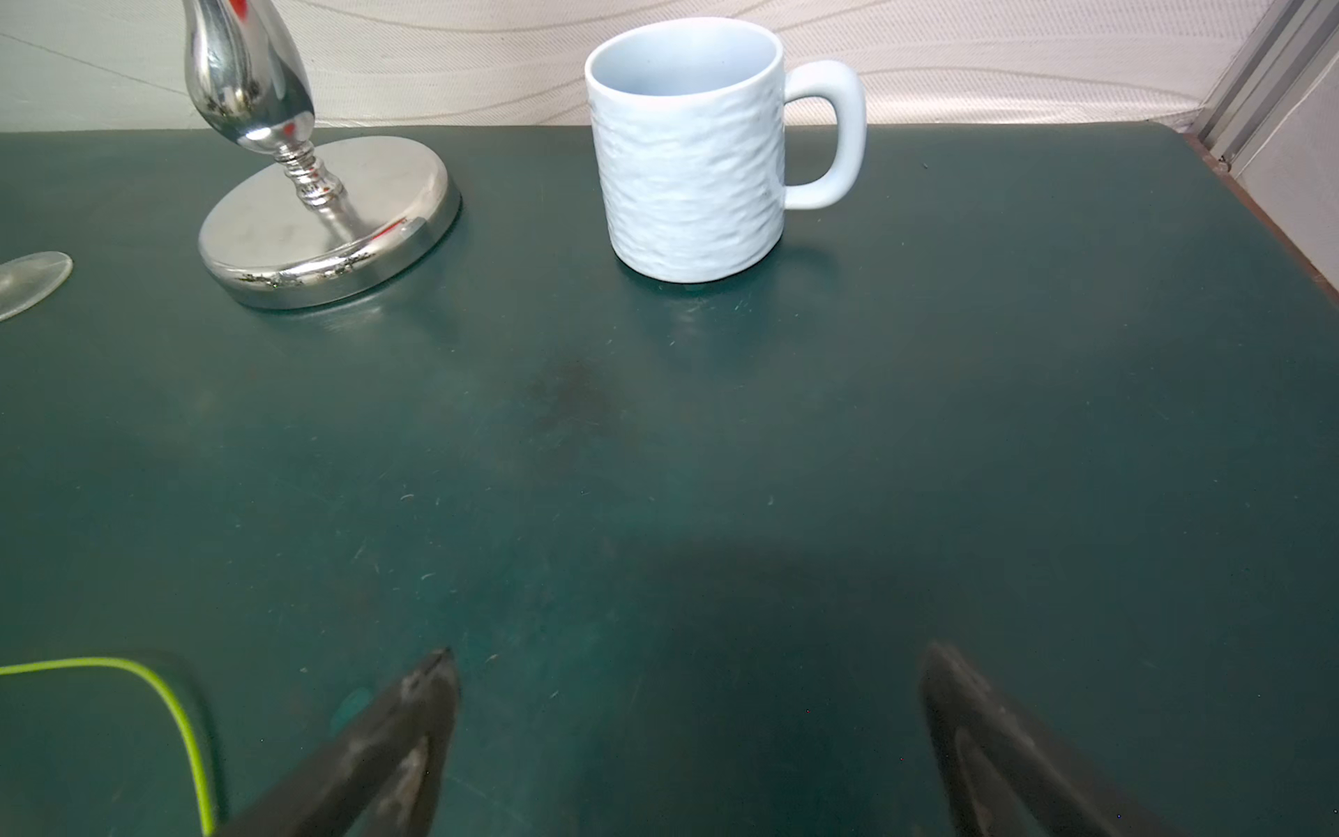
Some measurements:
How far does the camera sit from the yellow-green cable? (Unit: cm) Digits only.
14.0
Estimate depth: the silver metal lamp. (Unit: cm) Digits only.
29.0
